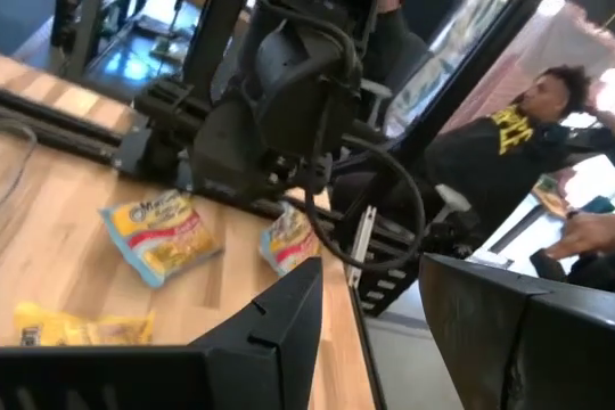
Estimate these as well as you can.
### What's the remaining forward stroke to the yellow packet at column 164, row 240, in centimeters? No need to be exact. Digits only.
33

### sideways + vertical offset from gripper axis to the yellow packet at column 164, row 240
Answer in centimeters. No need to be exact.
left: 23, down: 14

